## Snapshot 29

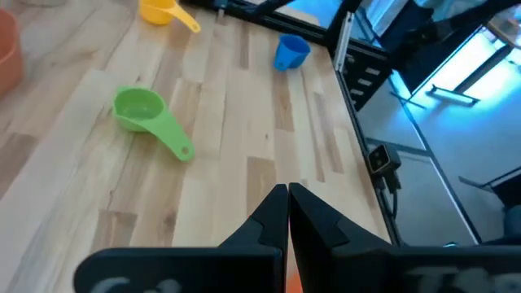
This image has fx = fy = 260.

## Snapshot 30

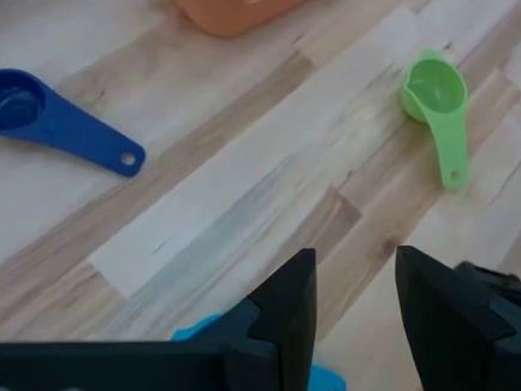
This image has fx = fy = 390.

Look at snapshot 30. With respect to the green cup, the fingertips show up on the left side of the frame.
